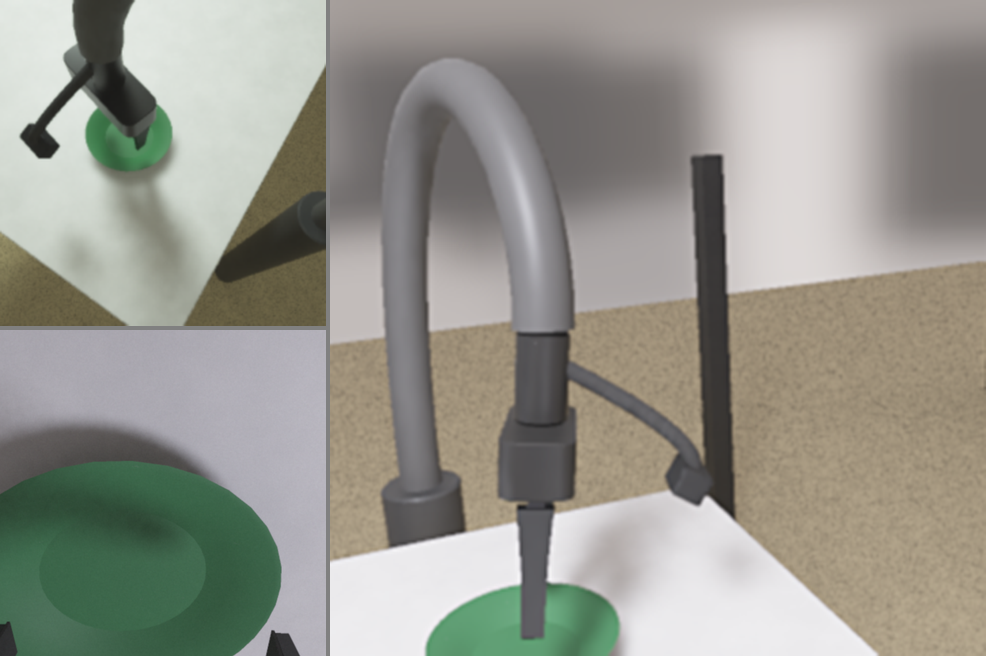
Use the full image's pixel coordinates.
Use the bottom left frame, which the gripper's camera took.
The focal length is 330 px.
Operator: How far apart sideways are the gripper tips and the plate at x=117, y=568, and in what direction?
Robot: left 0.6 in
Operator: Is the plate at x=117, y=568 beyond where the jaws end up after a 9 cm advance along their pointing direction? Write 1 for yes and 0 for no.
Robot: 0
